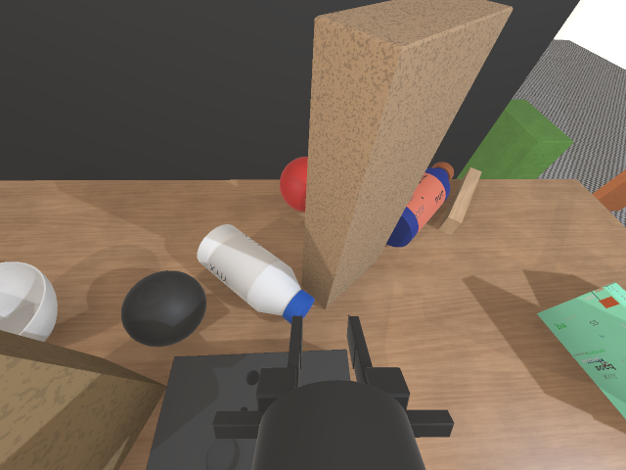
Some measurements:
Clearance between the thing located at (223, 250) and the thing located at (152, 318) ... 0.6 in
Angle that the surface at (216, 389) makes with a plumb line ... 90°
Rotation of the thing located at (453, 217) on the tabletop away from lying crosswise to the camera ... 56°
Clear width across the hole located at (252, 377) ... 0.4 in
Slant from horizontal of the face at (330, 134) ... 90°
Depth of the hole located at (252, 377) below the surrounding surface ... 0.4 in
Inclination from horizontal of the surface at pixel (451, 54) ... 90°
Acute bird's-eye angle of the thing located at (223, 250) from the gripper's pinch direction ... 37°
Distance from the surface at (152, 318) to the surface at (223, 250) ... 2.9 in
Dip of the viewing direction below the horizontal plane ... 54°
